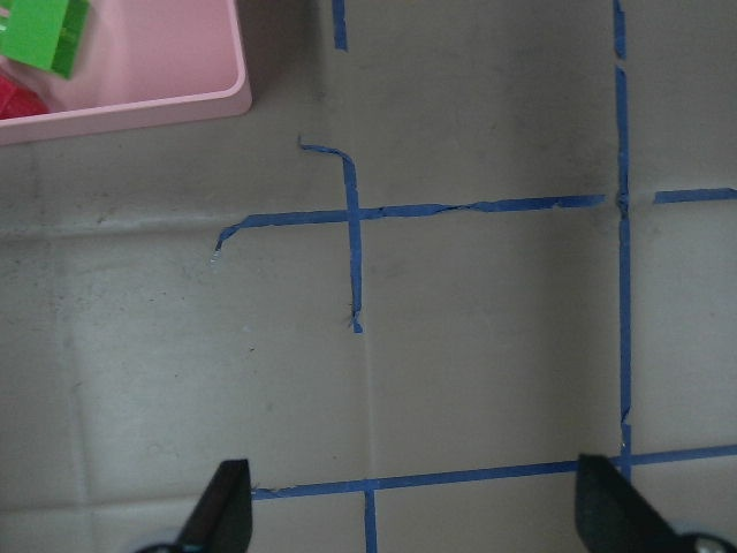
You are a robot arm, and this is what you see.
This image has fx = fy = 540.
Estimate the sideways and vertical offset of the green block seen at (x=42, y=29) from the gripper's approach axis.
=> 25.1 cm to the left; 21.1 cm up
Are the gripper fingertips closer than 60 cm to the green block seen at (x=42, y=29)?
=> Yes
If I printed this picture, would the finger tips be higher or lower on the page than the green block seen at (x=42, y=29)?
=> Lower
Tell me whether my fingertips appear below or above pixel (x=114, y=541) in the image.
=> Above
